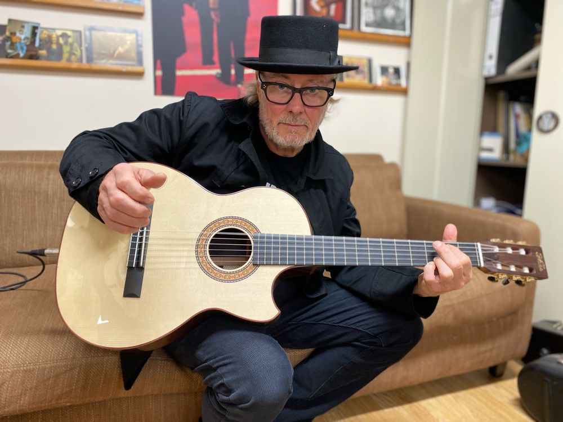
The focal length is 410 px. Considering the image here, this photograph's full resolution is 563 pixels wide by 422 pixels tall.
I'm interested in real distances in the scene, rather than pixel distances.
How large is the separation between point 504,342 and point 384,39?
5.34 feet

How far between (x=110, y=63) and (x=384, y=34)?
1.43m

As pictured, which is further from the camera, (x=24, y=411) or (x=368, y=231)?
(x=368, y=231)

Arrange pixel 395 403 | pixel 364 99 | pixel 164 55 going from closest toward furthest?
1. pixel 395 403
2. pixel 164 55
3. pixel 364 99

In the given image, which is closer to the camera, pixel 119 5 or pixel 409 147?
pixel 119 5

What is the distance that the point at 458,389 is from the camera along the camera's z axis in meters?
1.65

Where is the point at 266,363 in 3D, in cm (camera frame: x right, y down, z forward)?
(-4, 36, 96)

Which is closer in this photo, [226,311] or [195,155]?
[226,311]

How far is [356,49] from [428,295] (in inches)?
61.9

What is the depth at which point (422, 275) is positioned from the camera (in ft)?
3.64

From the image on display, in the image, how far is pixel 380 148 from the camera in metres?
2.44

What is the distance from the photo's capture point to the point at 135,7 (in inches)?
67.8

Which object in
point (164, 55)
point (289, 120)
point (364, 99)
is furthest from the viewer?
point (364, 99)

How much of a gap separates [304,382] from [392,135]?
5.54 ft

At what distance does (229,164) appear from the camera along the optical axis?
117cm

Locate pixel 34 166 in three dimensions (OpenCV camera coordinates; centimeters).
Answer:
(-92, -17, 151)

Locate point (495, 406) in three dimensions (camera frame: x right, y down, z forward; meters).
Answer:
(0.80, 0.73, 1.53)

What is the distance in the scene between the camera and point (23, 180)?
1.47m

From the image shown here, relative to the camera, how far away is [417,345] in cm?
150

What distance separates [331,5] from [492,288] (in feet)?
5.11

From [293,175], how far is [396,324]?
1.77ft

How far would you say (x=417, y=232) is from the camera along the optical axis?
2.09m

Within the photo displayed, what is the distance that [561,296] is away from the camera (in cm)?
179
